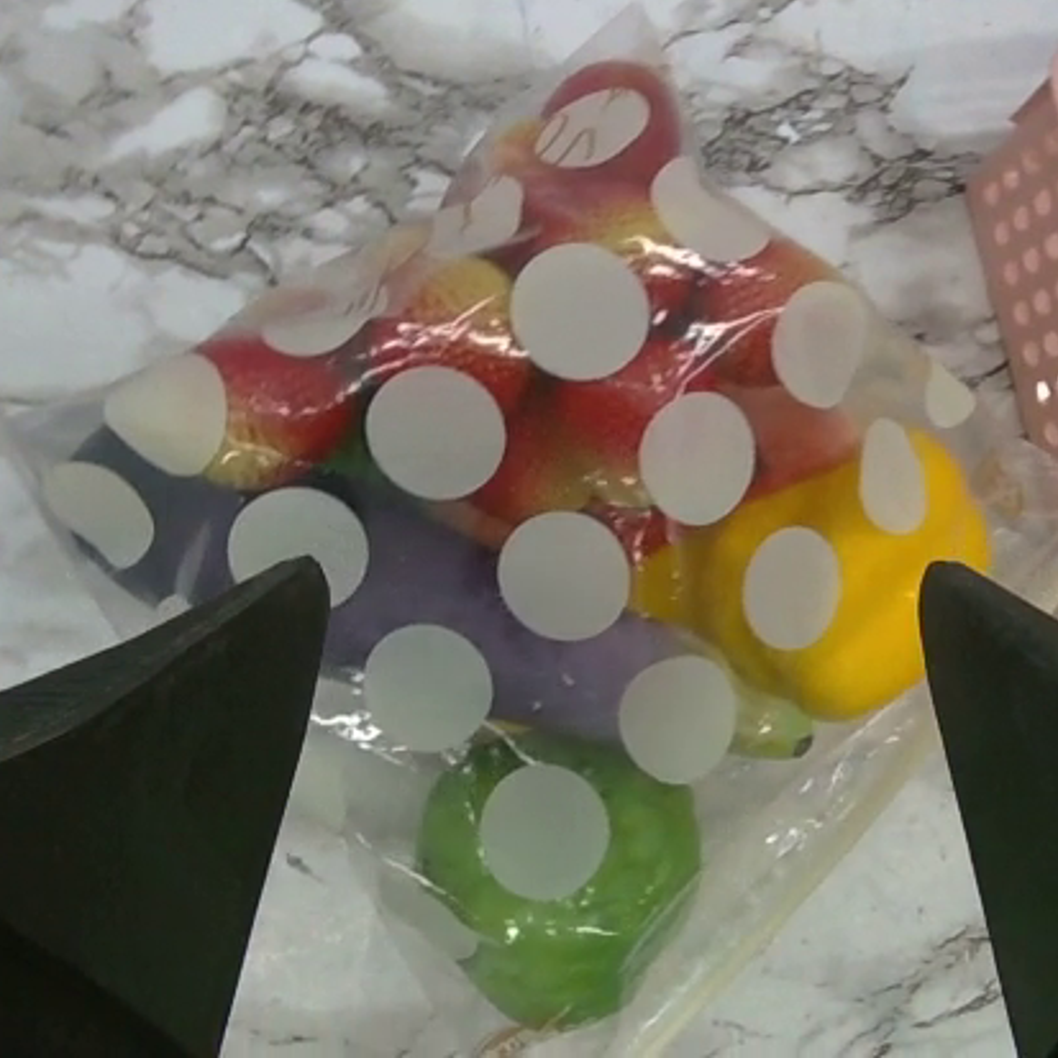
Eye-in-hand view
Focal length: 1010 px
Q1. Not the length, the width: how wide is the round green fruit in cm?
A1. approximately 6.7 centimetres

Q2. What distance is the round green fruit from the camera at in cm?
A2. approximately 22.5 centimetres

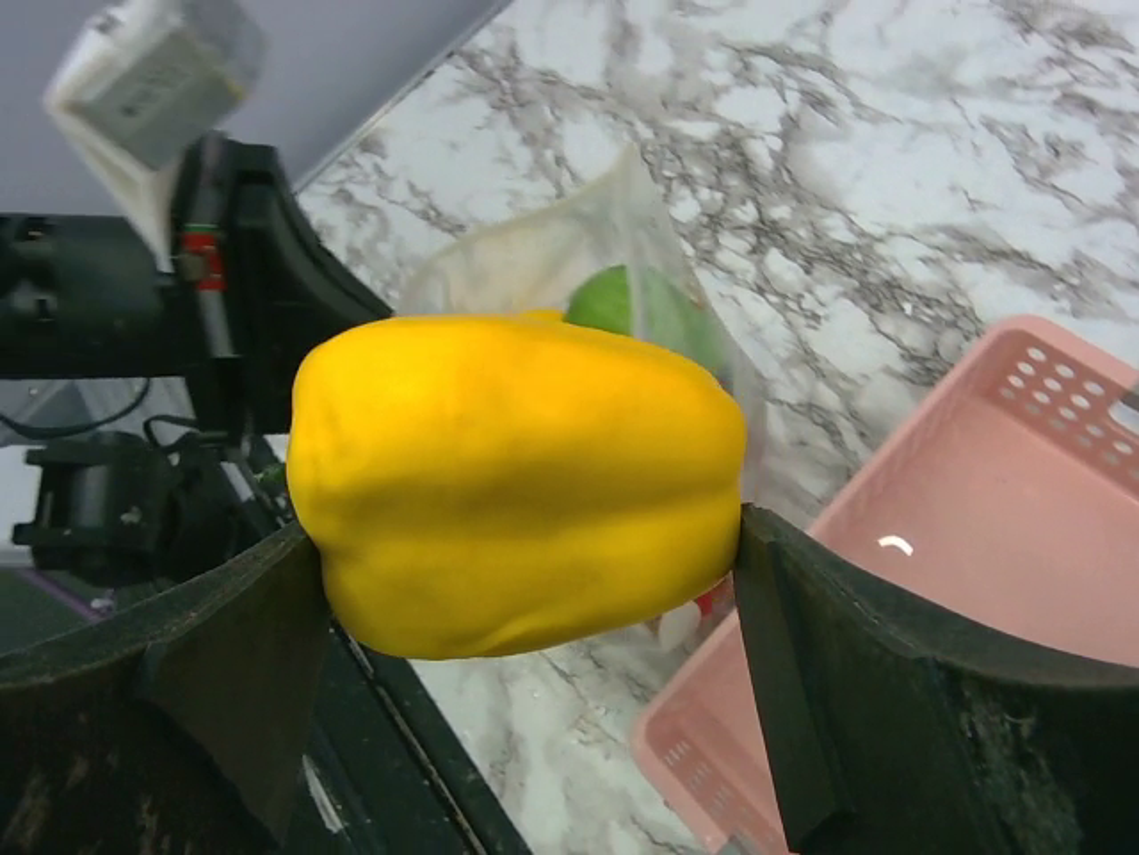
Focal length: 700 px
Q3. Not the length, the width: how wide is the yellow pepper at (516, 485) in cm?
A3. approximately 8.3 centimetres

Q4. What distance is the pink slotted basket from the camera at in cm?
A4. approximately 40.0 centimetres

